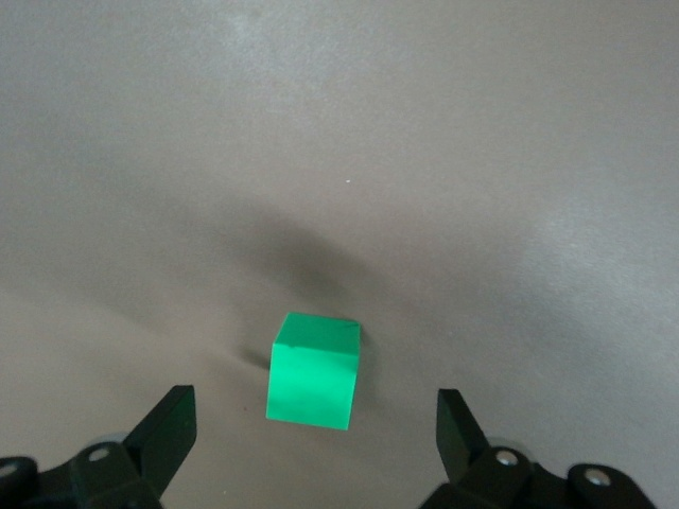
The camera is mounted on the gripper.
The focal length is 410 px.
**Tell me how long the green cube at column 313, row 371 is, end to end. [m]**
0.05

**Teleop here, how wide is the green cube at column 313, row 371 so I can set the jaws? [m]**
0.03

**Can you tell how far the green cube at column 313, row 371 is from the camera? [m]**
0.15

